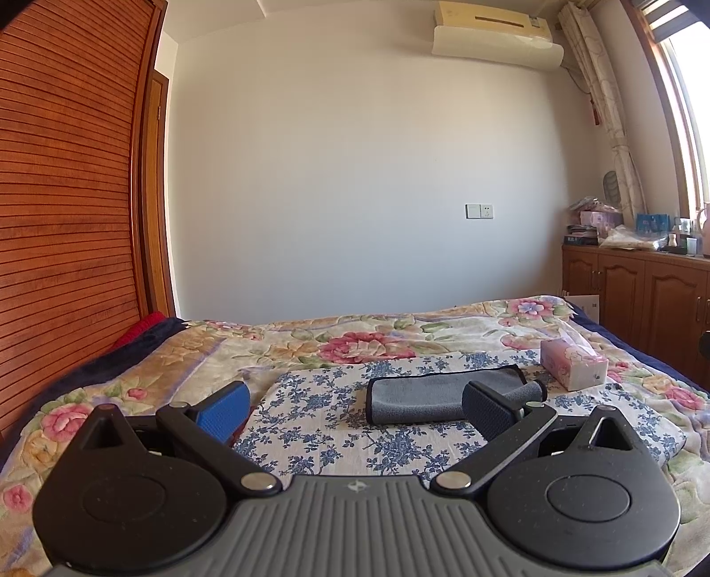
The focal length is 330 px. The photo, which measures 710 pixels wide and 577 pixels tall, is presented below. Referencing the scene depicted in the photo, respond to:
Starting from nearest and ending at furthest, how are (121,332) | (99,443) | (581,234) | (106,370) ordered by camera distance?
(99,443) < (106,370) < (121,332) < (581,234)

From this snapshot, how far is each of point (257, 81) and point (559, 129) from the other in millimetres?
2005

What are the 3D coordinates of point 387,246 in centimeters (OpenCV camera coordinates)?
(16.3, -35.0, 187.8)

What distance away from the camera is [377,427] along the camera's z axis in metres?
0.483

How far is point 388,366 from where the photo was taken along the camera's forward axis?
73.3 centimetres

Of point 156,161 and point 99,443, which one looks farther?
point 156,161

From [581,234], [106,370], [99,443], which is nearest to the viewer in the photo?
[99,443]

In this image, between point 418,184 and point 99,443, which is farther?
point 418,184

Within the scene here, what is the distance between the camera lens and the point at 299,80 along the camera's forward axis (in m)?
1.670

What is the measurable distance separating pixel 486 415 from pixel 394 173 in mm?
1869

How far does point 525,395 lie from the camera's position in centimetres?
46.2

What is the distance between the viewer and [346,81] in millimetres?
1670

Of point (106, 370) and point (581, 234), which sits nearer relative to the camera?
point (106, 370)

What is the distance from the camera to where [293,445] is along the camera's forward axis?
44.2 cm

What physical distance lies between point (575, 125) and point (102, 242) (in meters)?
2.637

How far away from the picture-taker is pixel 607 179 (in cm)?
164.6

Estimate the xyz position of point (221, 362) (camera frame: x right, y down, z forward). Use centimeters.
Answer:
(-36.2, 14.6, 81.2)

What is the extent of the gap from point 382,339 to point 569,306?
2.438ft

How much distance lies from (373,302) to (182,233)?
1305 mm

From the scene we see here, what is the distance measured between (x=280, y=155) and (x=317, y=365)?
1.489m

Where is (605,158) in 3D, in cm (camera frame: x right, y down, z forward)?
(169.3, -102.8, 163.0)

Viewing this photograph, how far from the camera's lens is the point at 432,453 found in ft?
1.312

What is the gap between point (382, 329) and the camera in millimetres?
1074
